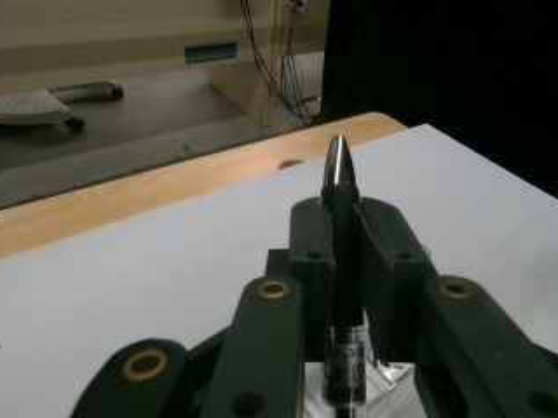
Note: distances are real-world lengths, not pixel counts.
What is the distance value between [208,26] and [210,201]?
1166mm

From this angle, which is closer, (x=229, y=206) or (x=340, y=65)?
(x=229, y=206)

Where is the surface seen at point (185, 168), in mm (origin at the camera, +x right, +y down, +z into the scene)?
(-119, -53, 496)

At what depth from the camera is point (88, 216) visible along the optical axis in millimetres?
412

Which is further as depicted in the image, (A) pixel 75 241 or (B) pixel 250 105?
(B) pixel 250 105

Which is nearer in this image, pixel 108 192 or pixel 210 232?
pixel 210 232

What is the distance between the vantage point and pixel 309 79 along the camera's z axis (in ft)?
6.074

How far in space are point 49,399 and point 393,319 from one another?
0.878 feet

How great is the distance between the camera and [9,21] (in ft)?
3.590

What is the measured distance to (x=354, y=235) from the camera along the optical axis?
0.096 m

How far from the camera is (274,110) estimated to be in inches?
68.20

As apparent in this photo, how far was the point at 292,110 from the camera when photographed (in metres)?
1.805

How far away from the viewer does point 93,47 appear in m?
1.232

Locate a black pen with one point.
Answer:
(340, 262)

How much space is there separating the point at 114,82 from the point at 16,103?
428mm

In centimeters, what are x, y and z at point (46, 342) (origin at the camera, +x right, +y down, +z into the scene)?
(-16.8, 9.7, 28.2)

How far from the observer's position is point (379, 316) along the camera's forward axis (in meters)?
0.078

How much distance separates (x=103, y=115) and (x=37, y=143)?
11.96 inches
